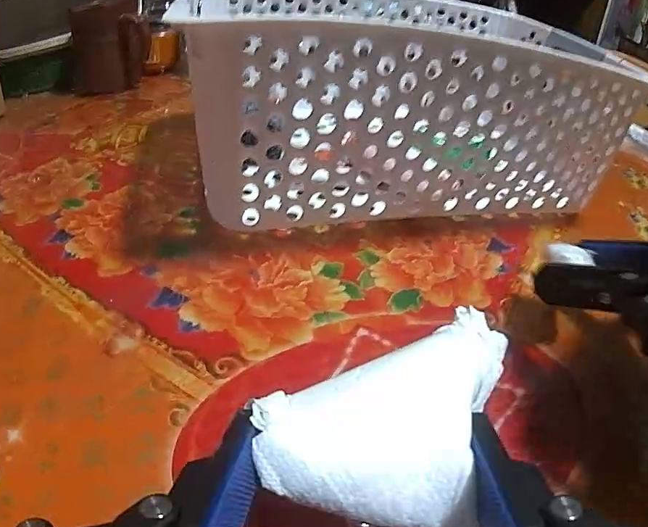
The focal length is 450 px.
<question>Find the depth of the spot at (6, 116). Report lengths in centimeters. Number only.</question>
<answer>41.8</answer>
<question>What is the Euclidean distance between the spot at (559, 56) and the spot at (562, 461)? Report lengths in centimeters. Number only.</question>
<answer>19.2</answer>
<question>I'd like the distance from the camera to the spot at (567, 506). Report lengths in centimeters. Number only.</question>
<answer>6.5</answer>
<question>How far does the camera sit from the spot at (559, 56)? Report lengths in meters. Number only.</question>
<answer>0.185</answer>
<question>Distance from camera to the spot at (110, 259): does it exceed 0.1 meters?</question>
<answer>yep</answer>
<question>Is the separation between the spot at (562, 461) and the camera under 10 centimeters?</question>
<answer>nope</answer>
